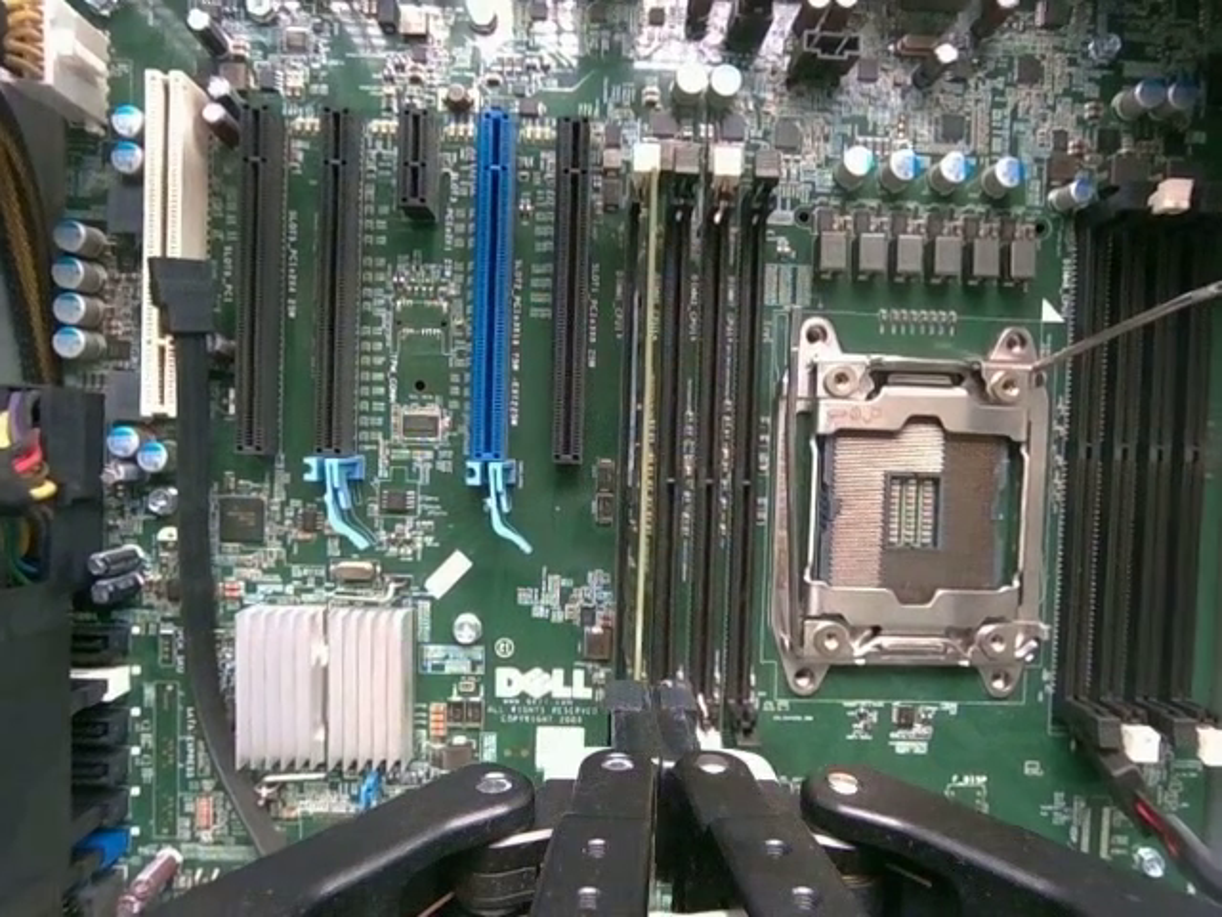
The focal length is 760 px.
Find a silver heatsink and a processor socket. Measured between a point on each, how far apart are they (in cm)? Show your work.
Silver heatsink: at (325, 684), depth ~ 19.9 cm
Processor socket: at (915, 505), depth ~ 20.8 cm
Gap in the image plane ~ 16.7 cm
Depth gap = 20.8 - 19.9 = 0.9 cm
Distance = sqrt(gap in the image plane**2 + depth gap**2) = sqrt(16.7**2 + 0.9**2) = 16.7 cm
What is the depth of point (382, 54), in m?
0.202
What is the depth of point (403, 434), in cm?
20.5
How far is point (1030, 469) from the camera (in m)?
0.209
